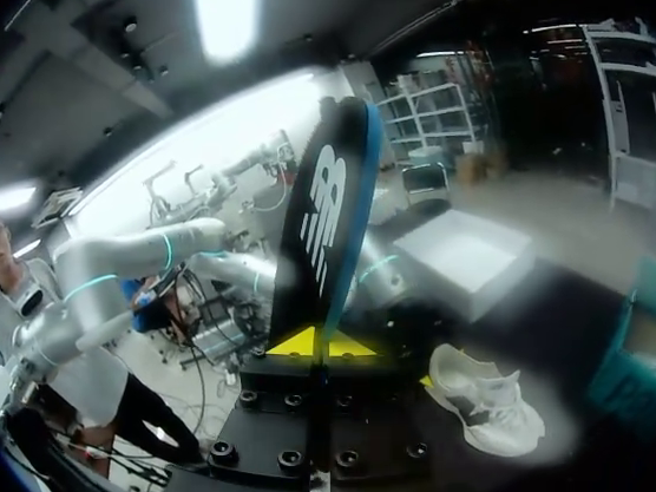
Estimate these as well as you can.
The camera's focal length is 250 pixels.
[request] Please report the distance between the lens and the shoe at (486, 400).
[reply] 27.8 cm.
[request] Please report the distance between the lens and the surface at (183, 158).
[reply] 370.3 cm.
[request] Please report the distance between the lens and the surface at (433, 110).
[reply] 341.7 cm.
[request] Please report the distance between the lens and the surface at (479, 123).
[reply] 264.0 cm.
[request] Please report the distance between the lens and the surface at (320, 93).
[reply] 413.1 cm.
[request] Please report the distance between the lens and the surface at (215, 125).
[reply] 374.8 cm.
